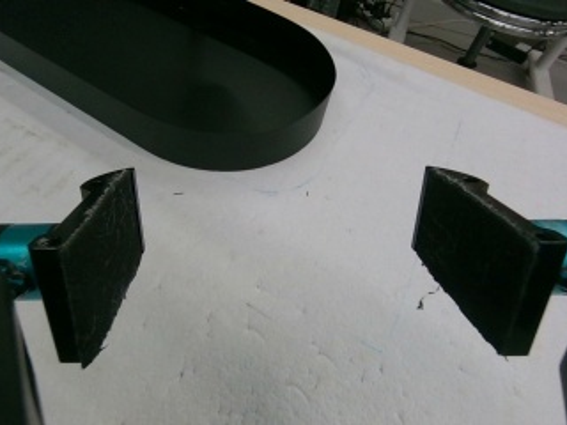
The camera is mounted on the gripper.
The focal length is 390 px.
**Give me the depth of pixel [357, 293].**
19.5 centimetres

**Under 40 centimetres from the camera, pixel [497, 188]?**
yes

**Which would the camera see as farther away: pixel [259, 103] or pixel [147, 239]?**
pixel [259, 103]

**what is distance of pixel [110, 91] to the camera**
25.7 centimetres

